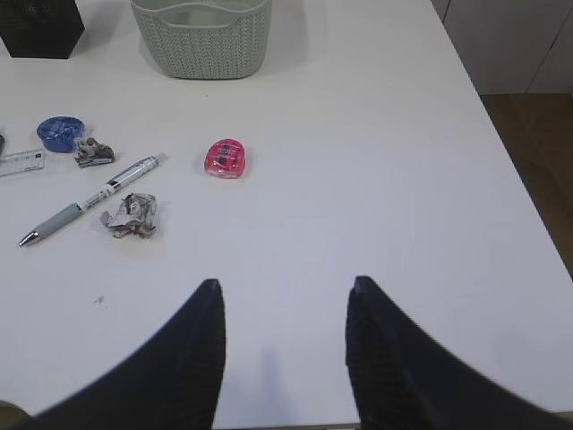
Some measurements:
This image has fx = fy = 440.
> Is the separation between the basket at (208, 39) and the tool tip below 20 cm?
no
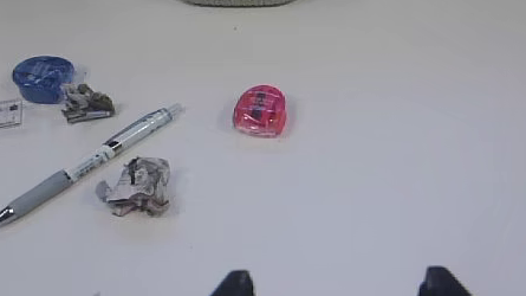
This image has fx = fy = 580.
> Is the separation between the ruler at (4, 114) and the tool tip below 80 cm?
yes
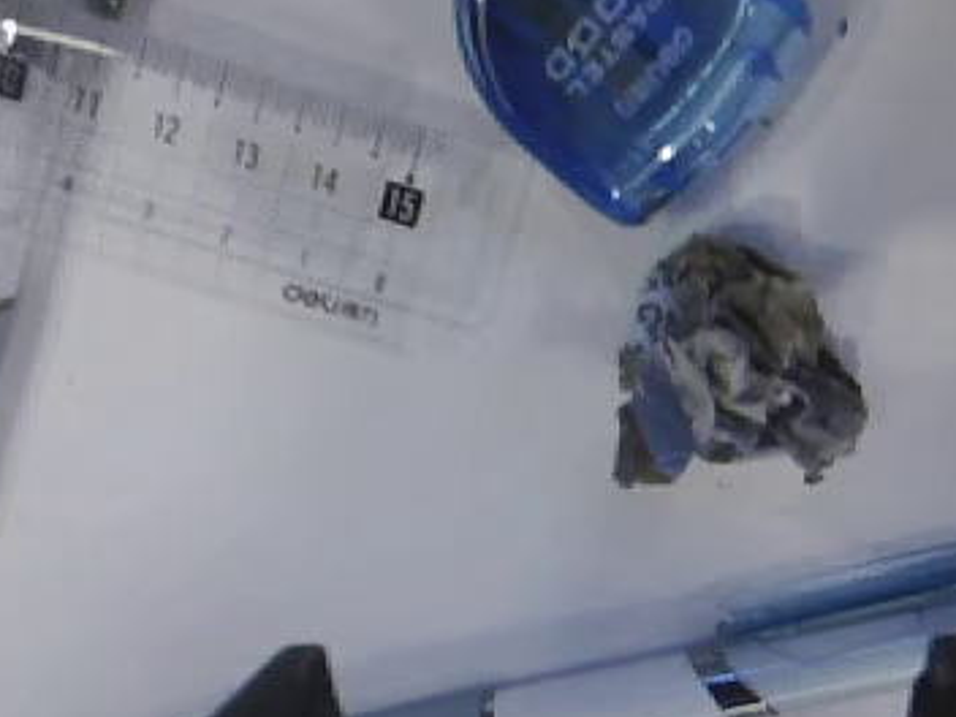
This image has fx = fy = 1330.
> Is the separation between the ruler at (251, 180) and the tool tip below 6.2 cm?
no
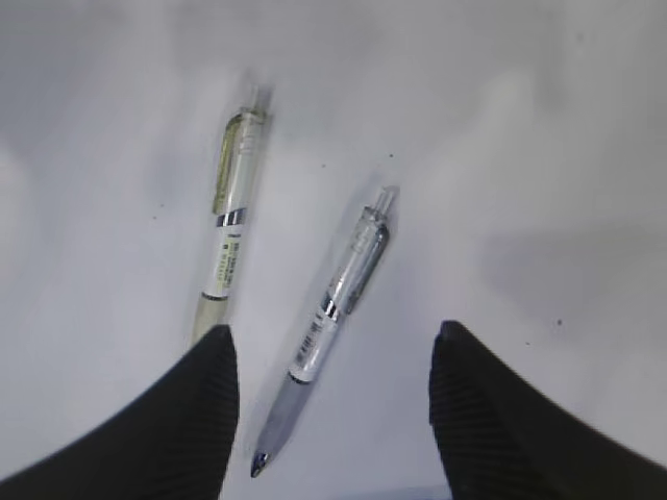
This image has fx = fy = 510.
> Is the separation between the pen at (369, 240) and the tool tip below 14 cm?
yes
